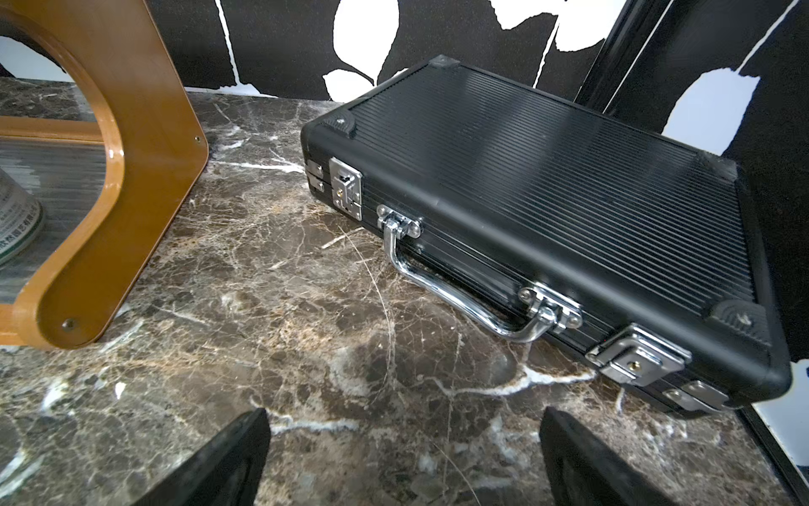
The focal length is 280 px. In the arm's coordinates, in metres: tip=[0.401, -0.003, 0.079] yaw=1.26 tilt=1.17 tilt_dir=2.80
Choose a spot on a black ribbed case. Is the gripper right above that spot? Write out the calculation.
Black ribbed case: pixel (563, 199)
Going straight down, the gripper lands at: (391, 455)
Offset right in the image ≈ 0.103 m
Offset up in the image ≈ 0.122 m
Image right, in the arm's axes = (cos(yaw), sin(yaw)) = (cos(1.26), sin(1.26)) = (0.306, 0.952)
Image up, in the arm's axes = (-sin(yaw), cos(yaw)) = (-0.952, 0.306)
Move = offset right × image right + offset up × image up = 0.103 × (0.306, 0.952) + 0.122 × (-0.952, 0.306) = (-0.085, 0.135) m
New position = tip + move = (0.401, -0.003) + (-0.085, 0.135) = (0.316, 0.132) m
Distance to move = √((-0.085)² + 0.135²) = 0.160 m
Lined up (within 0.02 m)? 0.160 ≥ 0.02, so no
